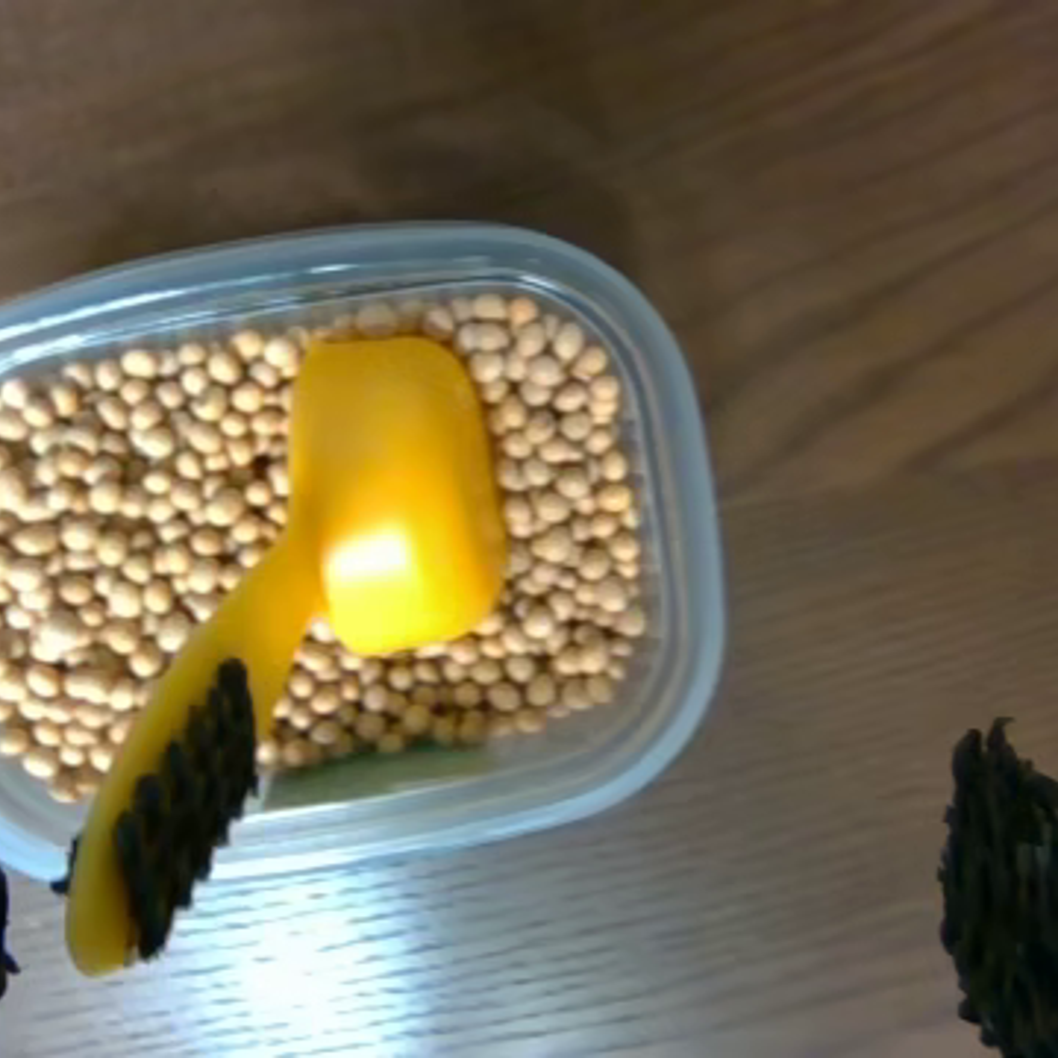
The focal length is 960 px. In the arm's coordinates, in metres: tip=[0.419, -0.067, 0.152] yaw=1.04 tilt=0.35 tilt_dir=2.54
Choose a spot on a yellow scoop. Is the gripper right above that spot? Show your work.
Yellow scoop: pixel (383, 559)
Spot straight below the gripper: (434, 650)
Offset right in the image ≈ -0.010 m
Offset up in the image ≈ 0.022 m
Image right, in the arm's axes = (cos(yaw), sin(yaw)) = (cos(1.04), sin(1.04)) = (0.506, 0.862)
Image up, in the arm's axes = (-sin(yaw), cos(yaw)) = (-0.862, 0.506)
Move = offset right * image right + offset up * image up = -0.010 * (0.506, 0.862) + 0.022 * (-0.862, 0.506) = (-0.024, 0.003) m
New position = tip + move = (0.419, -0.067) + (-0.024, 0.003) = (0.395, -0.064) m
Distance to move = sqrt((-0.024)^2 + 0.003^2) = 0.024 m
Lined up (within 0.02 m)? 0.024 >= 0.02, so no
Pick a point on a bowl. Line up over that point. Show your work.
Bowl: pixel (424, 797)
Spot straight below the gripper: (434, 650)
Offset right in the image ≈ -0.002 m
Offset up in the image ≈ -0.027 m
Image right, in the arm's axes = (cos(yaw), sin(yaw)) = (cos(1.04), sin(1.04)) = (0.506, 0.862)
Image up, in the arm's axes = (-sin(yaw), cos(yaw)) = (-0.862, 0.506)
Move = offset right * image right + offset up * image up = -0.002 * (0.506, 0.862) + (-0.027) * (-0.862, 0.506) = (0.022, -0.015) m
New position = tip + move = (0.419, -0.067) + (0.022, -0.015) = (0.441, -0.082) m
Distance to move = sqrt(0.022^2 + (-0.015)^2) = 0.027 m
Lined up before the move (within 0.02 m)? 0.027 >= 0.02, so no
